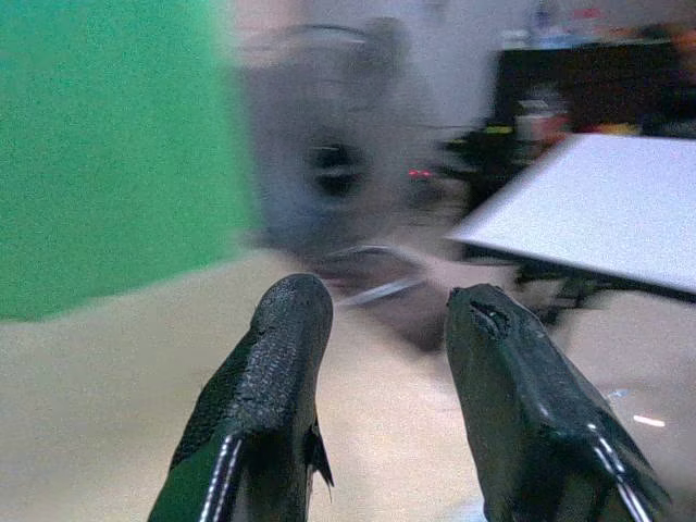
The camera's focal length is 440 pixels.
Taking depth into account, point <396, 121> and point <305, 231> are 0.271m apart.
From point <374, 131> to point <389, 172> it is 0.083m.
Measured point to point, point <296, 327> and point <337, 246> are 0.782m apart.
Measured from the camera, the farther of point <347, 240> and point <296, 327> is point <347, 240>.
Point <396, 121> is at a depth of 0.840m.
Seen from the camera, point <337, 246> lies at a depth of 0.854m.
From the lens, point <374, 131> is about 0.826m away.
